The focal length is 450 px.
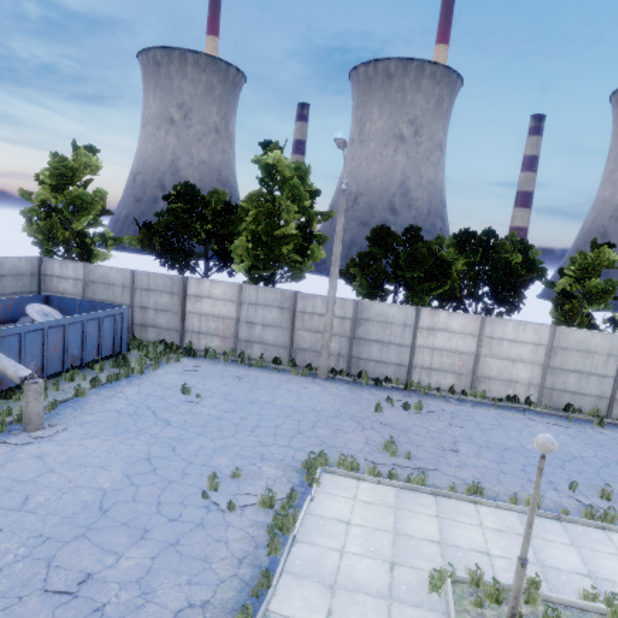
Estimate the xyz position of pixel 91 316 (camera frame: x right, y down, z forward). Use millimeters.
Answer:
(-8773, 340, 18559)

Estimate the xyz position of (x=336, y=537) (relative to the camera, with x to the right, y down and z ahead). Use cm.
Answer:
(59, 483, 951)

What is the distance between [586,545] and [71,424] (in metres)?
13.9

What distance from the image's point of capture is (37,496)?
32.5 ft

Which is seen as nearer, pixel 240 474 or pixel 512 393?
pixel 240 474

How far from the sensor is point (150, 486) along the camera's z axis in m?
10.7

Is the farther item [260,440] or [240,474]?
[260,440]

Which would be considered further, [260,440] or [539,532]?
[260,440]

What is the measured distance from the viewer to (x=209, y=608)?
7387 mm

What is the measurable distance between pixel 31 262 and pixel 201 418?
1569 centimetres

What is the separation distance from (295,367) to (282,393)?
274 centimetres

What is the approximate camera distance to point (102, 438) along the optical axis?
42.2 feet

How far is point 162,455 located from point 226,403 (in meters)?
4.44

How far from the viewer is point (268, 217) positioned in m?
23.8

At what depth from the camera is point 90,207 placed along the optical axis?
85.6ft

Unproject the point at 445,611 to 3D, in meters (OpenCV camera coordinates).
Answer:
(2.38, 5.27, 7.79)

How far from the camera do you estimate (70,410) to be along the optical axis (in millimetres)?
14543

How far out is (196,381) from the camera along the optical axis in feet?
60.9

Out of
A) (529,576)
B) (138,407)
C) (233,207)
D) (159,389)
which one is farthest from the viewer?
(233,207)

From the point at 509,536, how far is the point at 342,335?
12449mm

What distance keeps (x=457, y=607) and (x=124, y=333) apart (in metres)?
17.5

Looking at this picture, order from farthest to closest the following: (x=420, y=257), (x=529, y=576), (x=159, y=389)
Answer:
(x=420, y=257) → (x=159, y=389) → (x=529, y=576)

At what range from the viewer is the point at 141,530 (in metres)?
9.13
